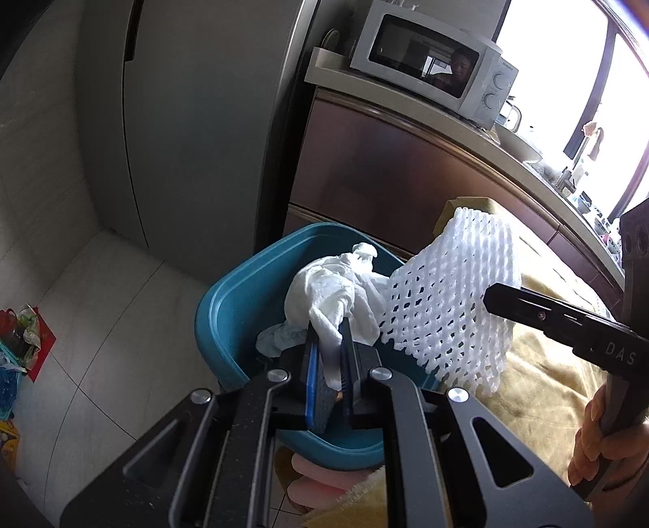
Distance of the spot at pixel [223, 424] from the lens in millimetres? About 63 millimetres
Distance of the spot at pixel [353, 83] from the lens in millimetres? About 417 millimetres
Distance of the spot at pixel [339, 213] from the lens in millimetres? About 652 millimetres
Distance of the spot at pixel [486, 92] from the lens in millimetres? About 471 millimetres
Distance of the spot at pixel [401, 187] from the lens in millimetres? About 553 millimetres
